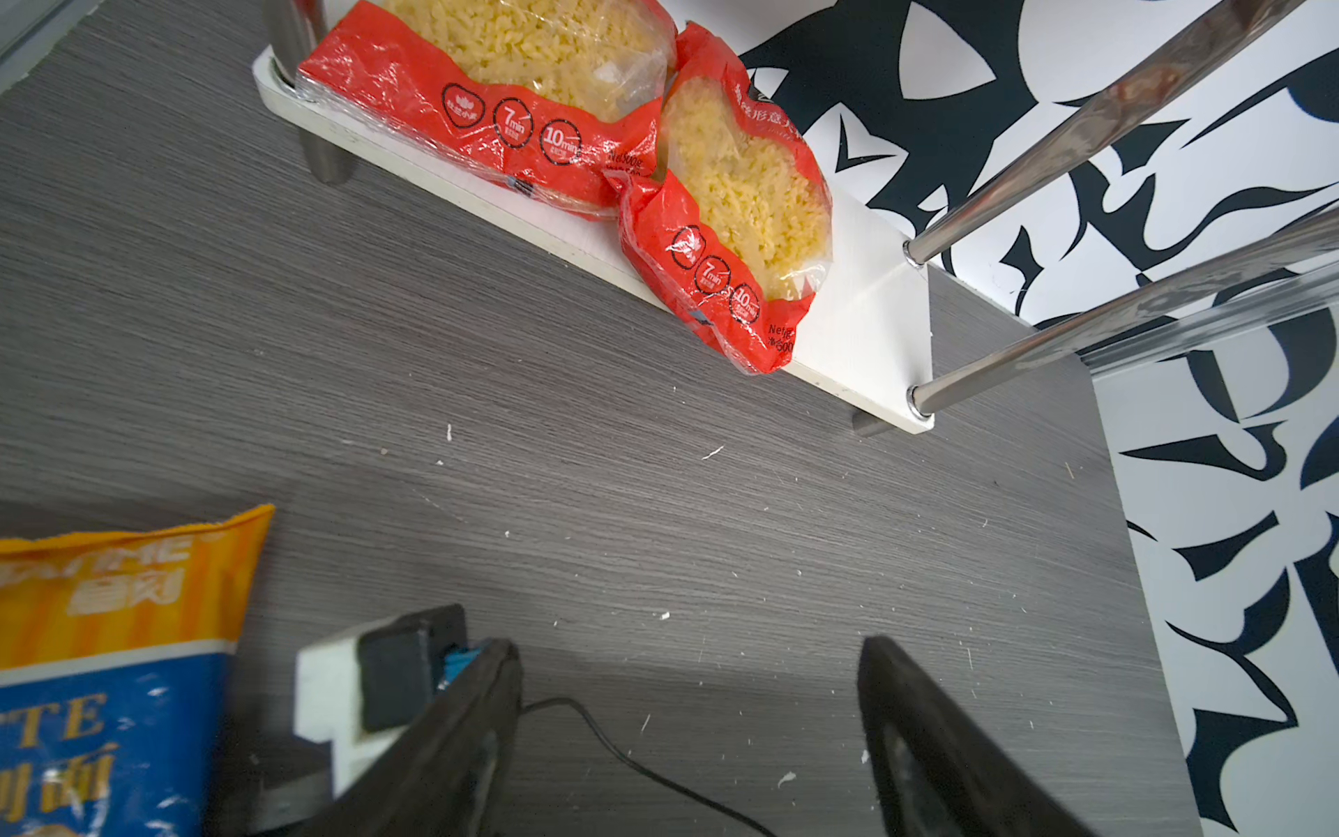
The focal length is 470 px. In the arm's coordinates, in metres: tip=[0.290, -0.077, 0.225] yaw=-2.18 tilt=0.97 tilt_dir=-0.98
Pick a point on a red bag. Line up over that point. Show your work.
Red bag: pixel (527, 141)
Spot straight below the gripper: (509, 638)
Error right in the picture ≈ -0.040 m, after correcting for the viewing angle (in raw pixels, the point is right of the landing spot)
Error up in the picture ≈ 0.229 m
Picture right, in the arm's axes = (cos(yaw), sin(yaw)) = (cos(-2.18), sin(-2.18)) = (-0.572, -0.820)
Picture up, in the arm's axes = (-sin(yaw), cos(yaw)) = (0.820, -0.572)
Move = error right × picture right + error up × picture up = -0.040 × (-0.572, -0.820) + 0.229 × (0.820, -0.572) = (0.211, -0.098) m
Goal = tip + move = (0.290, -0.077) + (0.211, -0.098) = (0.501, -0.175) m
Length of the move = √(0.211² + (-0.098)²) = 0.233 m
Already lined up (within 0.02 m)? 0.233 ≥ 0.02, so no
